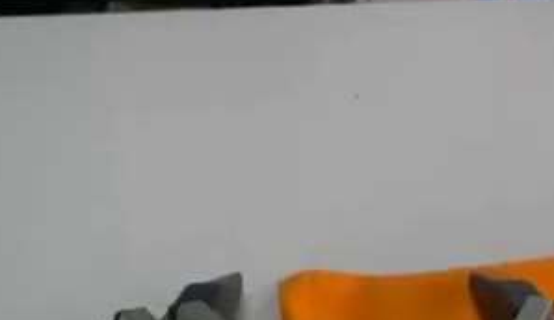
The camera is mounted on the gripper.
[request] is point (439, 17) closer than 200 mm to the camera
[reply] no
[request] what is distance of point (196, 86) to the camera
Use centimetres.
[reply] 35.3
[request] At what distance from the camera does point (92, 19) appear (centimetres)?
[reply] 42.4
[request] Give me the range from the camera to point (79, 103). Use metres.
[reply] 0.343
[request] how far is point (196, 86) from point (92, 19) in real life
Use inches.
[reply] 4.7
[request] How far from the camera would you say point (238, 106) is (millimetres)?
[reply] 334
